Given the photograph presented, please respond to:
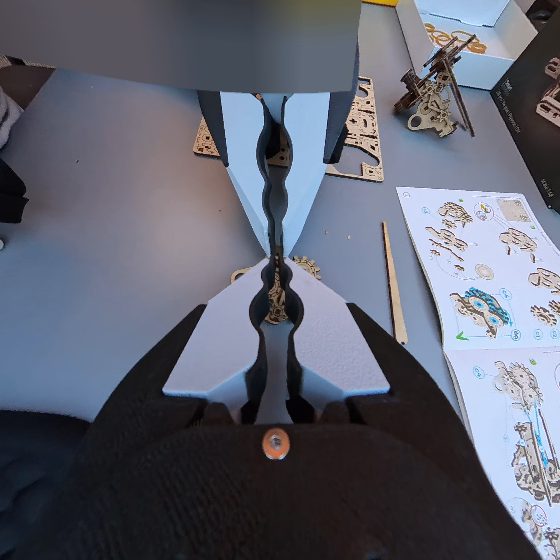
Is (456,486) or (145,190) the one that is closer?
(456,486)

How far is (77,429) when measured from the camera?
0.399 ft

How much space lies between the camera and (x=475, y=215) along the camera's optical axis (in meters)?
0.224

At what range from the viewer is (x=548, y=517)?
0.138 metres

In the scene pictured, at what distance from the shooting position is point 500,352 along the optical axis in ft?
0.571

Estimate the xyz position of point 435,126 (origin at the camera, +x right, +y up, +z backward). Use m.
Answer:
(0.166, 0.164, -0.250)

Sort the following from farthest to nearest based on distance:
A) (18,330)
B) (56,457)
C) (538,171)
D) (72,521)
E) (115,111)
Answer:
(538,171) → (115,111) → (18,330) → (56,457) → (72,521)

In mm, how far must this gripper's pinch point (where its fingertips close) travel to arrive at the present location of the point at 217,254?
53

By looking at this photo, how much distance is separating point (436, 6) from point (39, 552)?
0.639 m

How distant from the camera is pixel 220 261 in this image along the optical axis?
177 millimetres

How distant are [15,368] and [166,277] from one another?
9.5 cm

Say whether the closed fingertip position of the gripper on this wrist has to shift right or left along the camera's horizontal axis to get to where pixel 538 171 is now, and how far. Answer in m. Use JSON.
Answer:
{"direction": "right", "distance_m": 0.276}

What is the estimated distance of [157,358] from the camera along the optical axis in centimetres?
7.3

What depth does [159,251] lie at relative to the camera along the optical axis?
17.5 centimetres

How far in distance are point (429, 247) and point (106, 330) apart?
0.824 ft

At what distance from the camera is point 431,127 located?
269 mm

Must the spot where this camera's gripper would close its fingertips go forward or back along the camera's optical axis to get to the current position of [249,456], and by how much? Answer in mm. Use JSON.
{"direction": "back", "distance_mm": 105}

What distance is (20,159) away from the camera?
0.190 metres

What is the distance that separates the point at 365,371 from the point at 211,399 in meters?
0.045

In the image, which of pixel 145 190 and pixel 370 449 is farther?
pixel 145 190

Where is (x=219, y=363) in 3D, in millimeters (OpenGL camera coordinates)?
(-19, -26, -72)

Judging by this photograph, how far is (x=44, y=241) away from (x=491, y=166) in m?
0.417

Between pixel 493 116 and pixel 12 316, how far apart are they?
50.8 cm

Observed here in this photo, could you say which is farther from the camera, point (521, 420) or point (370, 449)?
point (521, 420)

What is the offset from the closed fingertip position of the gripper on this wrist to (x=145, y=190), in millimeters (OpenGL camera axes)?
(-109, 60, -40)

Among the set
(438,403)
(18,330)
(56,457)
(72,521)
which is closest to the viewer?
(72,521)

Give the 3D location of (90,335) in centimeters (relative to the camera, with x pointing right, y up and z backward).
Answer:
(-11.9, -3.5, -14.8)
